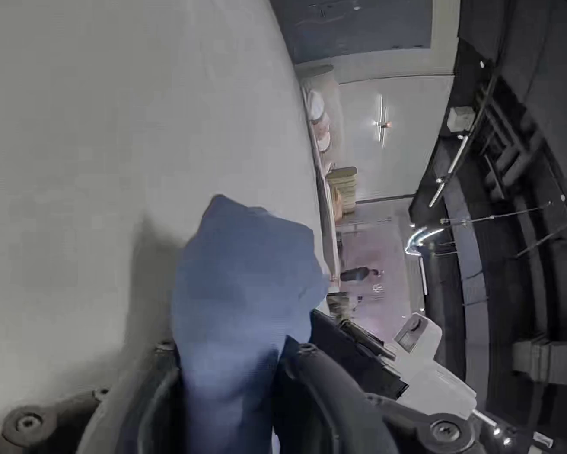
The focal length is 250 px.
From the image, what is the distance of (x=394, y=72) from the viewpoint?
2721 mm

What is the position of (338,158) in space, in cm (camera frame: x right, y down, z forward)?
(99.5, -120.8, 425.1)

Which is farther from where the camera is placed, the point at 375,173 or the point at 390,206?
the point at 390,206

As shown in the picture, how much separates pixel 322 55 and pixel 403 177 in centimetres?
345.9

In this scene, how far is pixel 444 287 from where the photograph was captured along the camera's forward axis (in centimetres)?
474.4

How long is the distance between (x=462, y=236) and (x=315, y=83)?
379.3cm

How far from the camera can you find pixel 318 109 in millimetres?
2752

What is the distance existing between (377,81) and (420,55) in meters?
0.742

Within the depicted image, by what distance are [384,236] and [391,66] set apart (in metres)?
4.883

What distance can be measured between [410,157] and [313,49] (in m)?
2.996

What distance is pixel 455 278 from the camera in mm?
4373

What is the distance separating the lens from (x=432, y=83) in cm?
279.9

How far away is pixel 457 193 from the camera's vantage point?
377.8cm

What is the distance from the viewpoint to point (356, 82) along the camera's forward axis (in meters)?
2.907

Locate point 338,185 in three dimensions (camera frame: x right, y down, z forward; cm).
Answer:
(115.2, -85.9, 504.6)

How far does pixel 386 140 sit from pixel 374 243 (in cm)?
347.9

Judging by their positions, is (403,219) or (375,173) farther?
(403,219)

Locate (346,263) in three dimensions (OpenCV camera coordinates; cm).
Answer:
(184.0, 103.7, 699.1)

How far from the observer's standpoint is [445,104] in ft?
10.220

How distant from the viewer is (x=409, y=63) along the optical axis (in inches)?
100.98
